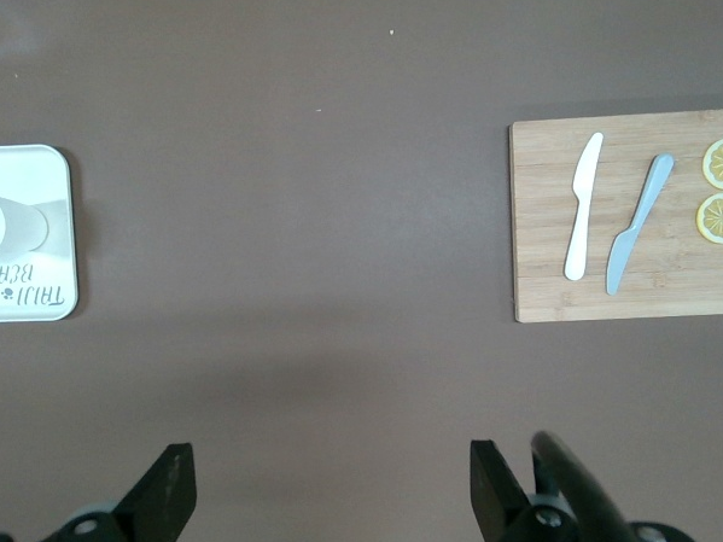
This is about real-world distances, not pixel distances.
As the crow flies, the point at (372, 120) to the point at (494, 464) is 50 cm.
As the crow flies, the point at (286, 161) to the point at (283, 17) is 17 cm.
As the crow flies, the point at (712, 130) to the point at (222, 502) is 75 cm.
From where the picture was taken, the point at (372, 120) is about 57 cm away.
The point at (712, 130) appears at a camera distance of 54 cm.
The point at (222, 502) is at a depth of 60 cm.
In this image, the depth of the point at (283, 17) is roughly 57 cm.
